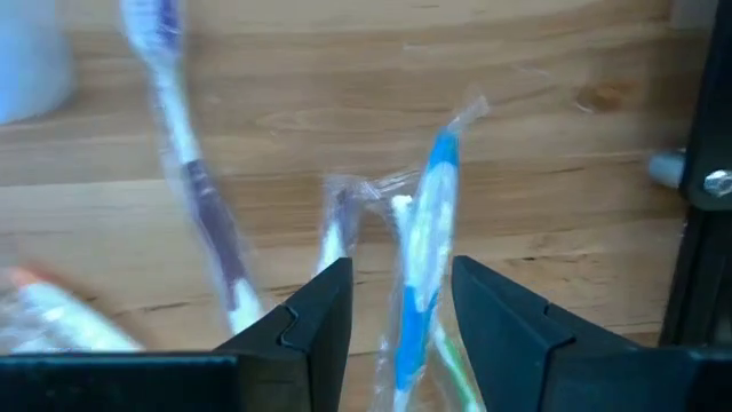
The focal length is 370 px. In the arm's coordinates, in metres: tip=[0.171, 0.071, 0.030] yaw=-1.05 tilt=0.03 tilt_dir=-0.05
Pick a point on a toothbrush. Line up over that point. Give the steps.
Toothbrush: at (428, 236)
Spot straight below the gripper: (397, 216)
Gap right in the picture: about 0.011 m
Gap up in the picture: about -0.003 m
Picture right, in the arm's axes = (cos(yaw), sin(yaw)) = (cos(-1.05), sin(-1.05)) = (0.498, -0.867)
Picture up, in the arm's axes = (-sin(yaw), cos(yaw)) = (0.867, 0.498)
Move = gap right * picture right + gap up * picture up = 0.011 * (0.498, -0.867) + (-0.003) * (0.867, 0.498) = (0.003, -0.011) m
New position = tip + move = (0.171, 0.071) + (0.003, -0.011) = (0.174, 0.060) m
Distance to move = sqrt(0.003^2 + (-0.011)^2) = 0.011 m
Already lined up (within 0.02 m)? 0.011 < 0.02, so yes
